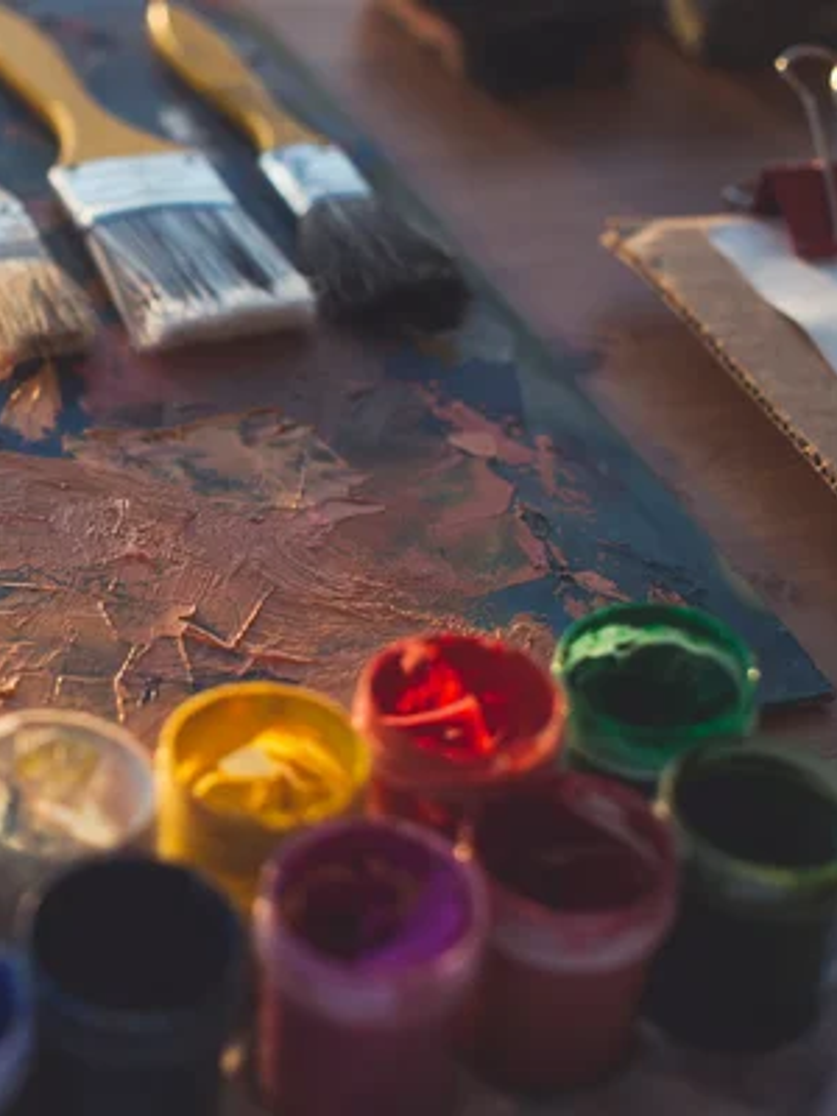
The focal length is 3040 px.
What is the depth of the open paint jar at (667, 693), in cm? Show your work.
Edges: (553, 673), (759, 673)
Real span ≈ 4.0 cm
Span in the image = 759 − 553 = 206 px
Distance from the camera = focal length × real span / span in the image = 3040 × 4.0 / 206 = 59.0 cm
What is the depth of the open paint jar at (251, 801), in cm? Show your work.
Edges: (245, 681), (245, 916)
Real span ≈ 4.4 cm
Span in the image = 916 − 681 = 235 px
Distance from the camera = focal length × real span / span in the image = 3040 × 4.4 / 235 = 56.9 cm
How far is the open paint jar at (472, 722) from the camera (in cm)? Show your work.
Edges: (352, 715), (567, 717)
Real span ≈ 4.0 cm
Span in the image = √((567 − 352)² + (717 − 715)²) = 215 px
Distance from the camera = focal length × real span / span in the image = 3040 × 4.0 / 215 = 56.6 cm
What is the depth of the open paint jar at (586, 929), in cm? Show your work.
Edges: (566, 768), (570, 1089)
Real span ≈ 5.8 cm
Span in the image = √((570 − 566)² + (1089 − 768)²) = 321 px
Distance from the camera = focal length × real span / span in the image = 3040 × 5.8 / 321 = 54.9 cm
